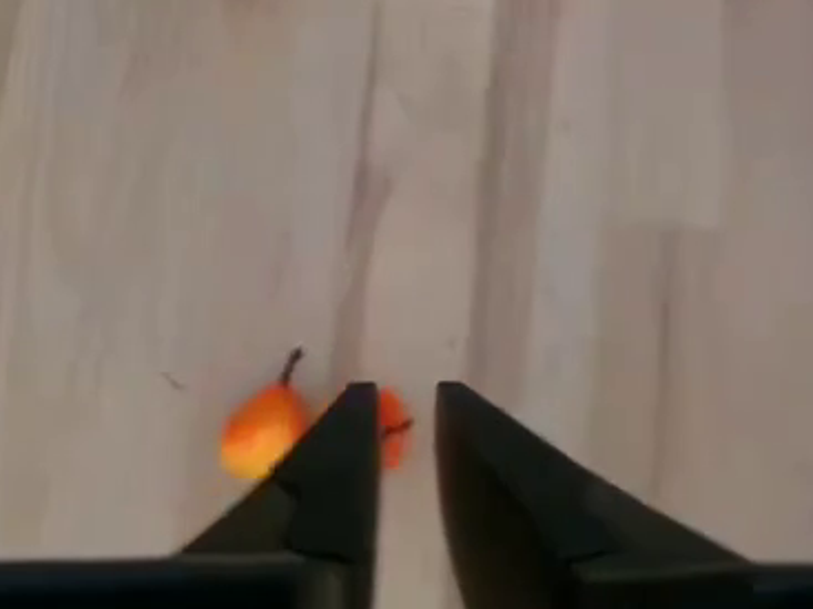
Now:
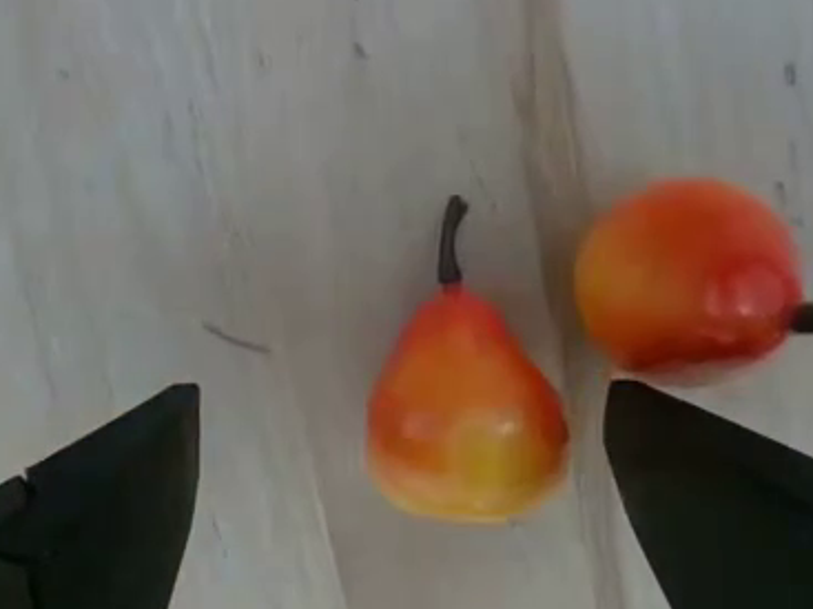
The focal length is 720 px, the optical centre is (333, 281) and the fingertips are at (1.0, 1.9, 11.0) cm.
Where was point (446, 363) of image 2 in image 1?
[267, 408]
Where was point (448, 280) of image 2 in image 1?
[283, 380]
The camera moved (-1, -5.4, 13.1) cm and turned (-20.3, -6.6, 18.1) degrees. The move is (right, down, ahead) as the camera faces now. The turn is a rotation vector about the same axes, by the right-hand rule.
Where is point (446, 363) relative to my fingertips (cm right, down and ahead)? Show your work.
In image 1: (267, 408)
Lens distortion: small
With the camera's turn undone = (267, 408) rotated by (20.3, 6.6, -18.1) degrees = (352, 155)
Disparity in y = 155 − 363 = -208 px
Pixels from centre = 155 − 281 = -126 px
Depth = (focal length × move down − pixels from centre × move ahead) / disparity = (720 × (-5.4) − (-126) × 13.1) / (-208) = (-3888 − (-1650.6)) / (-208) = -2237.4 / (-208) = 10.8 cm
Right of the camera = (x − centre x) × depth / focal length = (446 − 333) × 10.8 / 720 = 1.7 cm
Down from the camera = (y − centre y) × depth / focal length = (363 − 281) × 10.8 / 720 = 1.2 cm
From the fingertips = (right, down, depth) − fingertips = (1.7, 1.2, 10.8) − (1.0, 1.9, 11.0) = (0.7, -0.7, -0.2) cm
Between the fingers? yes
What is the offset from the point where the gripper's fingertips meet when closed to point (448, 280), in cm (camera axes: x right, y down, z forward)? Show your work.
In image 1: (283, 380)
Lens distortion: small
With the camera's turn undone = (283, 380) rotated by (20.3, 6.6, -18.1) degrees = (358, 123)
Disparity in y = 123 − 280 = -157 px
Pixels from centre = 123 − 281 = -158 px
Depth = (focal length × move down − pixels from centre × move ahead) / disparity = (720 × (-5.4) − (-158) × 13.1) / (-157) = (-3888 − (-2069.8)) / (-157) = -1818.2 / (-157) = 11.6 cm
Right of the camera = (x − centre x) × depth / focal length = (448 − 333) × 11.6 / 720 = 1.9 cm
Down from the camera = (y − centre y) × depth / focal length = (280 − 281) × 11.6 / 720 = 0.0 cm
From the fingertips = (right, down, depth) − fingertips = (1.9, 0.0, 11.6) − (1.0, 1.9, 11.0) = (0.9, -1.9, 0.6) cm
Between the fingers? maybe
